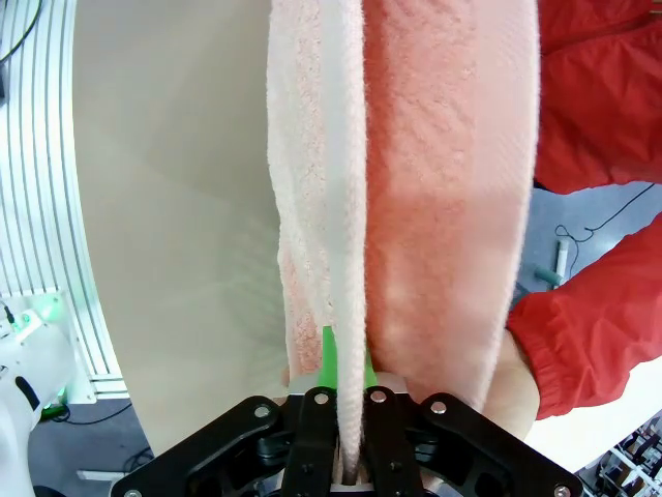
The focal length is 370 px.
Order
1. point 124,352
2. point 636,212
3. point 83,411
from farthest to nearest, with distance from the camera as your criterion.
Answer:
point 636,212 → point 83,411 → point 124,352

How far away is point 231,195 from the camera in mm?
457

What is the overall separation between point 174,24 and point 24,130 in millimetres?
360

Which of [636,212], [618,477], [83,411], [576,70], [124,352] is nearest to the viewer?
[576,70]

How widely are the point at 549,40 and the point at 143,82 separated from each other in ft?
1.733

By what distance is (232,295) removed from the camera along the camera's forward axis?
1.611 ft

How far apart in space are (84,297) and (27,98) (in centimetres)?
37.9

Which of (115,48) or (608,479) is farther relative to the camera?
(608,479)

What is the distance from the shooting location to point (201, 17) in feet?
1.264

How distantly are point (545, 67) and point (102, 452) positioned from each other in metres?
2.184

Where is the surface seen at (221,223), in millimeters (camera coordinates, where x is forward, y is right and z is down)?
(463, -142, -42)

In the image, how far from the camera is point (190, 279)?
0.472 m

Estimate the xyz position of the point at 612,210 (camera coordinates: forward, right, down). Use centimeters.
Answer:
(182.2, 171.6, -27.7)

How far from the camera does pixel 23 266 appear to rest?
20.48 inches

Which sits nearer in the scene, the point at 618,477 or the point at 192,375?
the point at 192,375

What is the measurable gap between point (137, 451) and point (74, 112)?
1.730 m

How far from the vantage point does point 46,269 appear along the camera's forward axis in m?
0.535

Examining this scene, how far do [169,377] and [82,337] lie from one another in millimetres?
245

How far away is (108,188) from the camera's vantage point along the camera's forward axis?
0.414 meters

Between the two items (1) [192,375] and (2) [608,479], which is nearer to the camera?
(1) [192,375]

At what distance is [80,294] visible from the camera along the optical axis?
56.3 cm

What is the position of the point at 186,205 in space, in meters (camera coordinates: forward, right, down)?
(0.446, -0.185, -0.064)

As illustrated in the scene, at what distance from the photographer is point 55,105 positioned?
47.3 cm
